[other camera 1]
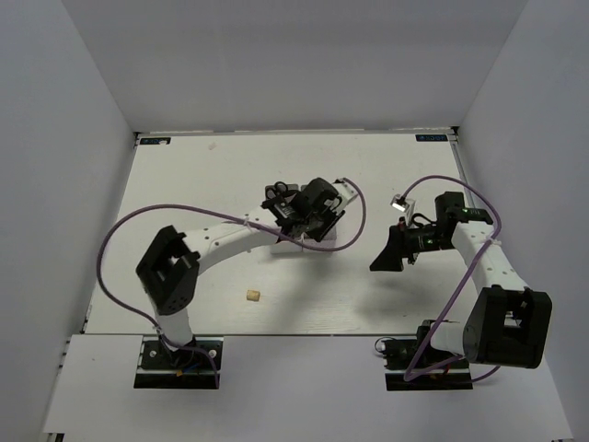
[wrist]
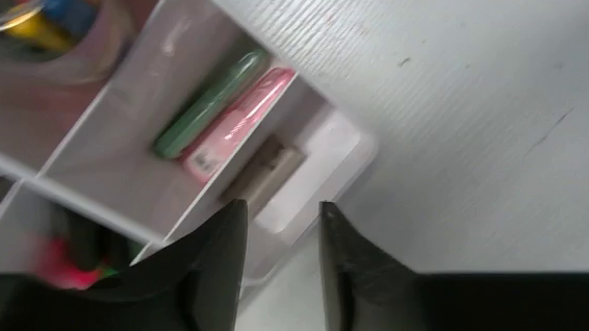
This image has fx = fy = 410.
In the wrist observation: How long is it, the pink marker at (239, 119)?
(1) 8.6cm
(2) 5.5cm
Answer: 1
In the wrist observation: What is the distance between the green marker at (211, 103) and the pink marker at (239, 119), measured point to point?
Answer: 1.9cm
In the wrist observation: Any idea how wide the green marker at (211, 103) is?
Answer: 1.4cm
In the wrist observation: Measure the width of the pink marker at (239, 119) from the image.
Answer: 2.0cm
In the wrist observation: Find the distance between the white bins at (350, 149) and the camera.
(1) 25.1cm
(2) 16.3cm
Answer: 1
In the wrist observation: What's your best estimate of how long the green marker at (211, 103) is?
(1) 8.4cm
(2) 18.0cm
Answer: 1
